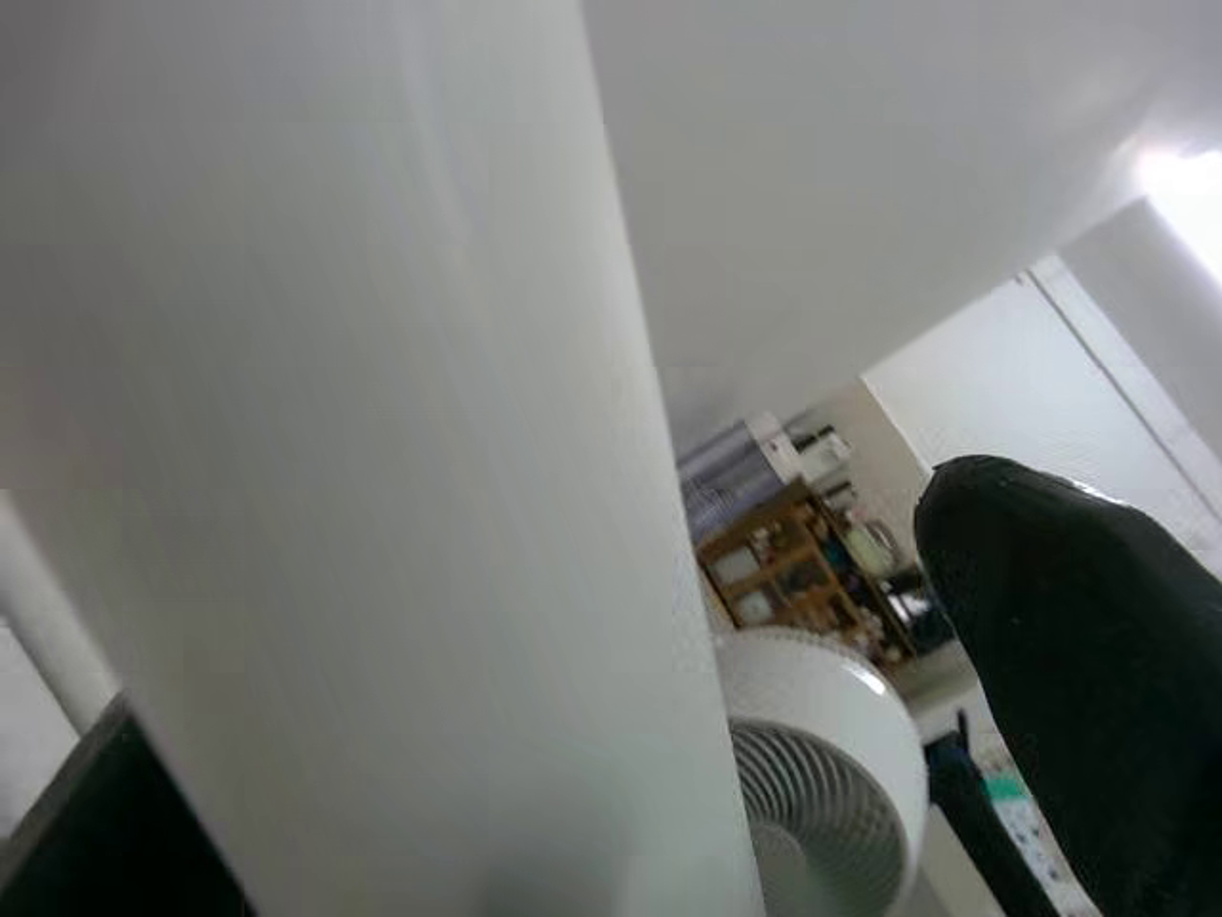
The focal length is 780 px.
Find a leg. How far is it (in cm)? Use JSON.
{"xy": [365, 440], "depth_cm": 5.5}
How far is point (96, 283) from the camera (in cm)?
4.8
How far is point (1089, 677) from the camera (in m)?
0.067
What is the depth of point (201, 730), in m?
0.063
